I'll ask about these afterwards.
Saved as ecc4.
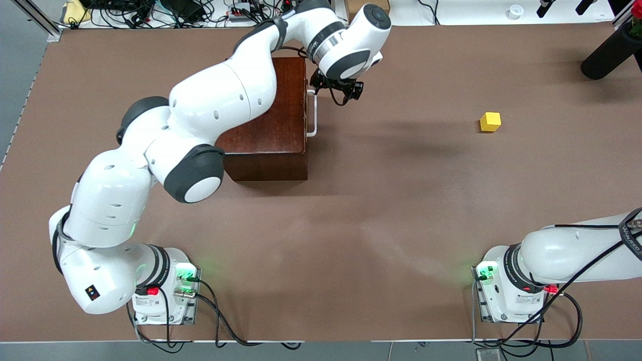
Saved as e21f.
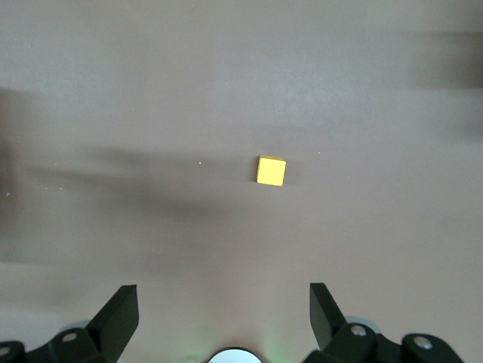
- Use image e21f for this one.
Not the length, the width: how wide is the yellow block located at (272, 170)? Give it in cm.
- It's about 5.6 cm across.
